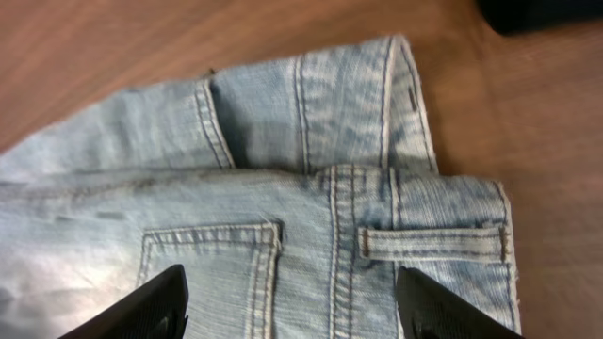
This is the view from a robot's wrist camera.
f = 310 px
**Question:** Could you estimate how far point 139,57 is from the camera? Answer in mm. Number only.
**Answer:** 212

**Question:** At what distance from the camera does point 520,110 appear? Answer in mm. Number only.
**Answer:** 125

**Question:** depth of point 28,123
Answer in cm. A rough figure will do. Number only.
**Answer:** 28

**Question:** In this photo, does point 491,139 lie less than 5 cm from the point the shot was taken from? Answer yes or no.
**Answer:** No

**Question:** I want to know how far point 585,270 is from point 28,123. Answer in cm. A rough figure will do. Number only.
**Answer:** 40

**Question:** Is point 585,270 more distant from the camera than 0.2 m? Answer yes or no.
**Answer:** No

